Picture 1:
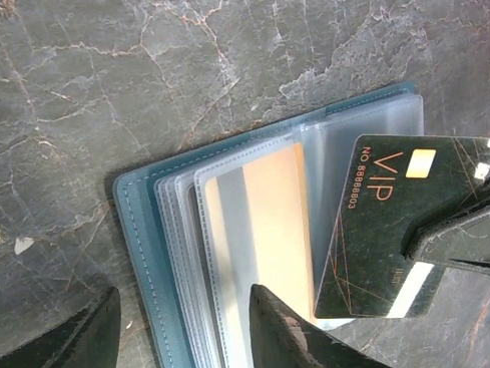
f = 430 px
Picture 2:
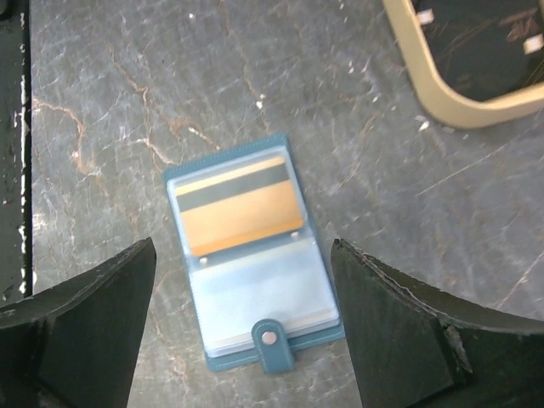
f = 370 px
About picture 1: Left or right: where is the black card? right
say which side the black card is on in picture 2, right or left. right
